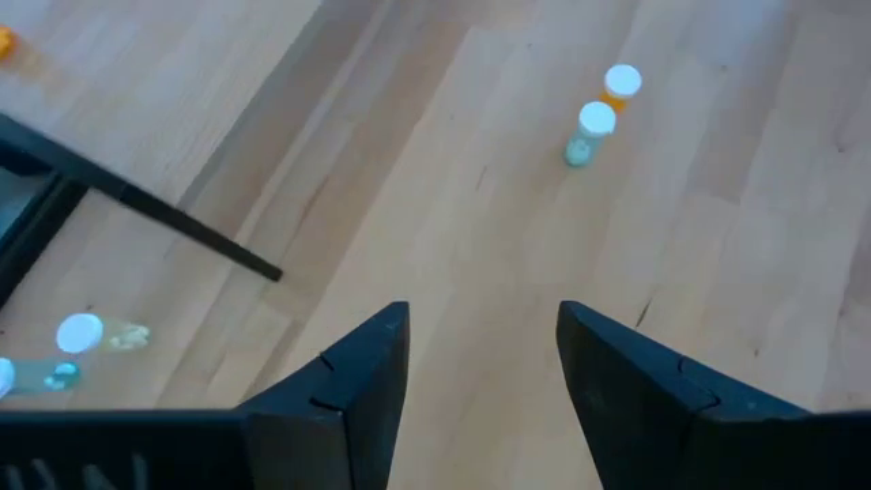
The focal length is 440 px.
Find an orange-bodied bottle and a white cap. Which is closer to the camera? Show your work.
Orange-bodied bottle: pixel (621, 76), depth ≈ 34.0 cm
White cap: pixel (79, 331), depth ≈ 29.6 cm
Comparison: 29.6 < 34.0
Closer: white cap
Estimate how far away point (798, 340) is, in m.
0.342
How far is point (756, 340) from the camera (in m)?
0.343
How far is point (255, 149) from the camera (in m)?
0.400
